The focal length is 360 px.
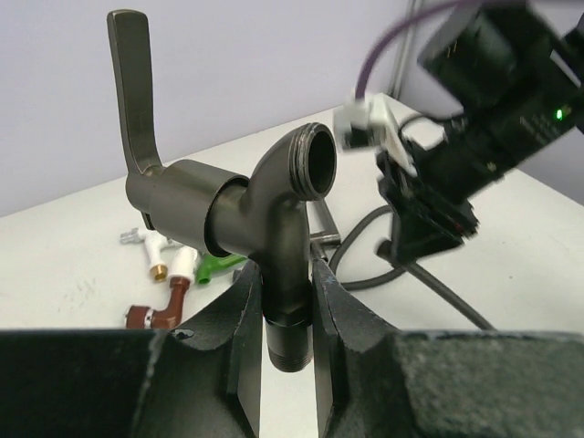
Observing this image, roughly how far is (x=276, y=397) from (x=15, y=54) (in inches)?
22.62

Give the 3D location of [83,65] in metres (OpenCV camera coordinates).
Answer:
(-0.323, -0.244, 0.543)

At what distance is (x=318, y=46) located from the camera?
0.77 metres

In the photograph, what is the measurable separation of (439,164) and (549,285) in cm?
39.6

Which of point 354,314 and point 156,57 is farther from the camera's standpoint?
point 156,57

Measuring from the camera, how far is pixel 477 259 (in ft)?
1.90

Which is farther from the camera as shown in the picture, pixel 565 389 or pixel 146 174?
pixel 146 174

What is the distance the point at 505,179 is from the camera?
28.76 inches

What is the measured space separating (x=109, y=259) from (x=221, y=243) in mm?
511

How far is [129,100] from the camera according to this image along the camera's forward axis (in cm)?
11.7

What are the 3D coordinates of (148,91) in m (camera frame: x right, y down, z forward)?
(-0.049, -0.045, 0.120)

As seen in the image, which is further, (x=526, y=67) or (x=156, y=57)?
(x=156, y=57)

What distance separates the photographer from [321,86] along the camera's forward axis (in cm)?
84.8

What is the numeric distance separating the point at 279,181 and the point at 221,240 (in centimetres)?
3.4

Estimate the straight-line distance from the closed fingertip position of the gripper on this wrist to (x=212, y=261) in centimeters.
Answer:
39.6

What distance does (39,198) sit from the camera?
2.047 ft

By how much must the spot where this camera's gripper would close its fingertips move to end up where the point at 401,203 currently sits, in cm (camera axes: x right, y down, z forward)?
(9.3, -3.6, 15.6)

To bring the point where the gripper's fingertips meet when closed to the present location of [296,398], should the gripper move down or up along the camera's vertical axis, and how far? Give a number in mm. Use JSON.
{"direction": "down", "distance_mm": 188}

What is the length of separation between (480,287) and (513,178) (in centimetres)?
32.1

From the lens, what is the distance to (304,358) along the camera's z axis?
5.43 inches

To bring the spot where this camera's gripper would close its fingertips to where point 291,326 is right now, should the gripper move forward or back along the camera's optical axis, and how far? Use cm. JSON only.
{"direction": "back", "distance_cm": 2.4}

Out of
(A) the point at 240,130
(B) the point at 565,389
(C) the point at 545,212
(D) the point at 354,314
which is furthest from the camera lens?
(A) the point at 240,130

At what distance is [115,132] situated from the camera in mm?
633

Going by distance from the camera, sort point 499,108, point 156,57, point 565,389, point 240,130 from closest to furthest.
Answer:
point 565,389 → point 499,108 → point 156,57 → point 240,130

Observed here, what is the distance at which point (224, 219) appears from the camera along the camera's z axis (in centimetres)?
11.0

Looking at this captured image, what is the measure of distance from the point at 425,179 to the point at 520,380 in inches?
11.36

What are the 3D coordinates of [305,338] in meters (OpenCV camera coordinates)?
(0.004, 0.042, 0.131)
